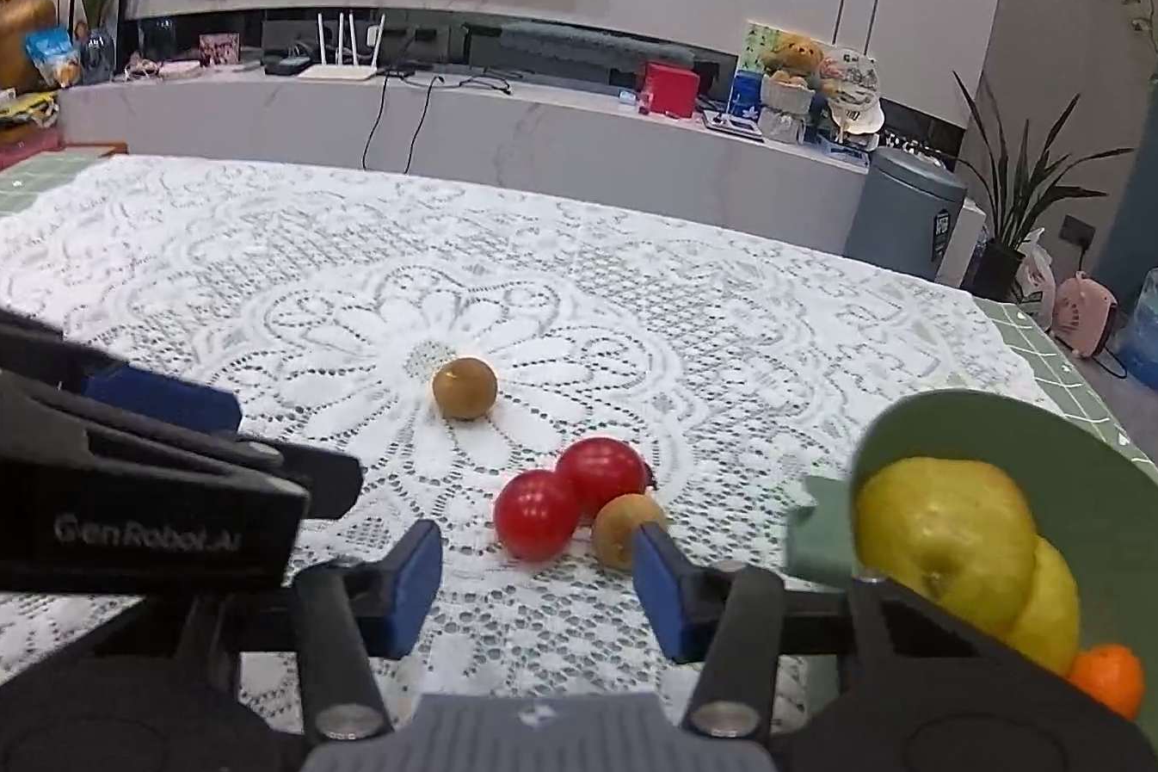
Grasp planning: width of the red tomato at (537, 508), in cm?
My estimate is 3 centimeters.
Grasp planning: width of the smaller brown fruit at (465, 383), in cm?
My estimate is 3 centimeters.
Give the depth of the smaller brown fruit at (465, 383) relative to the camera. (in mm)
About 274 millimeters.
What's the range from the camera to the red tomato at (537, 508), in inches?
The depth is 8 inches.
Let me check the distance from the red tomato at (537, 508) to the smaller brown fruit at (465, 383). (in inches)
Approximately 3 inches.
